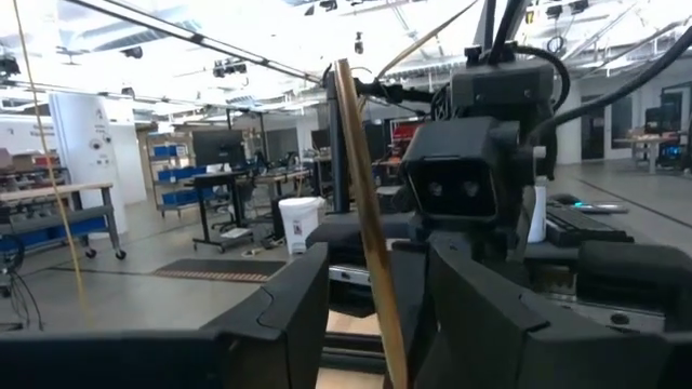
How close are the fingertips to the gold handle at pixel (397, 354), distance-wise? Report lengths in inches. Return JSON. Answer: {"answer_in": 1.6}
